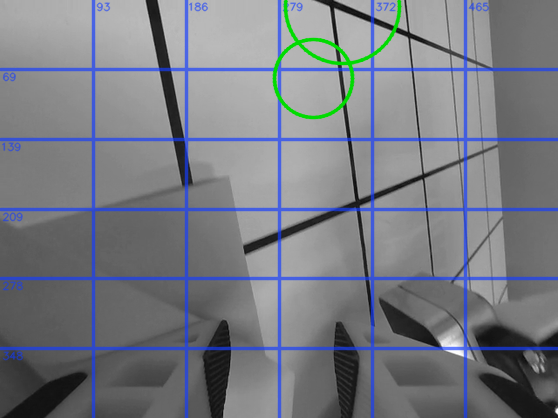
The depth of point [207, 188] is 0.105 meters.
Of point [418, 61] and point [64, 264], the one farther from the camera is point [418, 61].
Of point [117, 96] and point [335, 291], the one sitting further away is point [335, 291].
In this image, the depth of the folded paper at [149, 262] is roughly 0.090 meters.
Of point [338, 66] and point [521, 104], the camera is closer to point [338, 66].
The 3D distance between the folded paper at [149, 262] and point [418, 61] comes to 0.248 meters.
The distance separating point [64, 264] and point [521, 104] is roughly 0.590 meters.
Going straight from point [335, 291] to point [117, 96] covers 0.124 meters.
